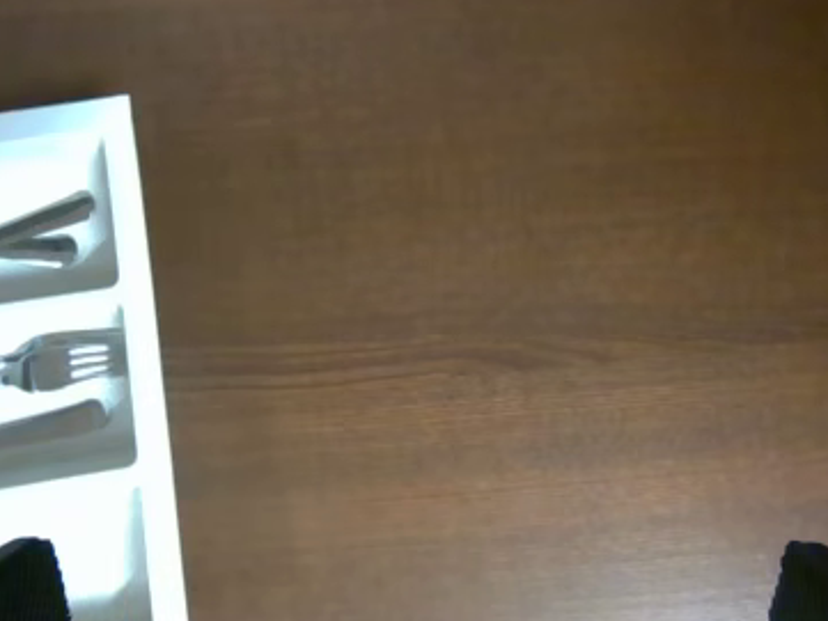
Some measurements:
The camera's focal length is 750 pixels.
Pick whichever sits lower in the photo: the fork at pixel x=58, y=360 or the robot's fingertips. the robot's fingertips
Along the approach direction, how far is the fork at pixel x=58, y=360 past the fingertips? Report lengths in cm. 32.4
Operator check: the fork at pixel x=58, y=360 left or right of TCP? left
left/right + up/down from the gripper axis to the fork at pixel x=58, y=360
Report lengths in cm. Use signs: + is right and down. [-21.7, 14.8]
